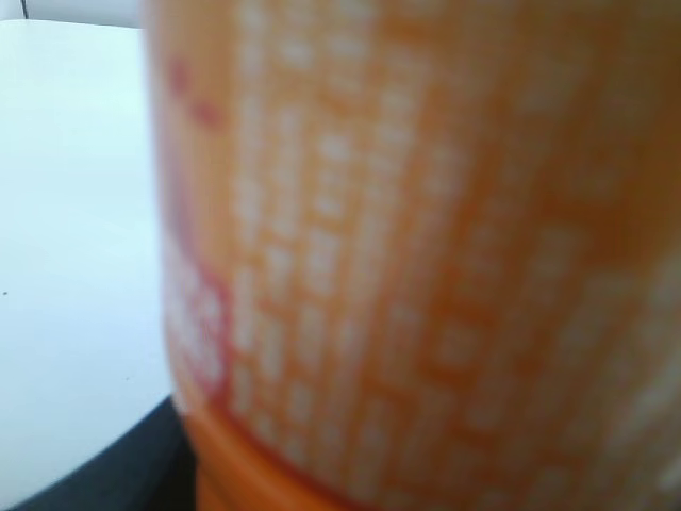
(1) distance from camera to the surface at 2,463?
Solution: About 14.3 cm.
